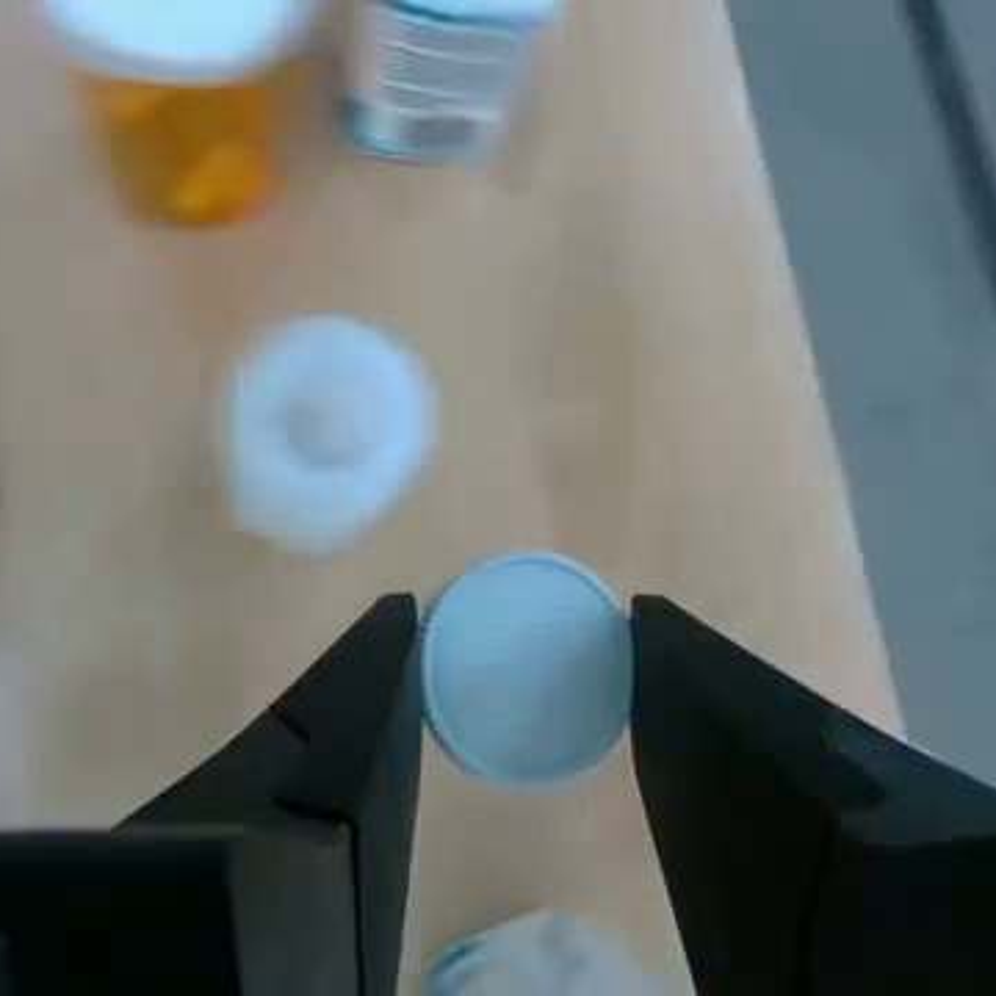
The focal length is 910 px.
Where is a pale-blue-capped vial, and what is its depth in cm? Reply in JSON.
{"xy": [444, 53], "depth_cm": 18.3}
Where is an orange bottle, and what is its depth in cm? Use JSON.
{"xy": [172, 56], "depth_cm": 14.1}
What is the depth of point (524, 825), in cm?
19.8
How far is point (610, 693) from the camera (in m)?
0.102
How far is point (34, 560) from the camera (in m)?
0.186
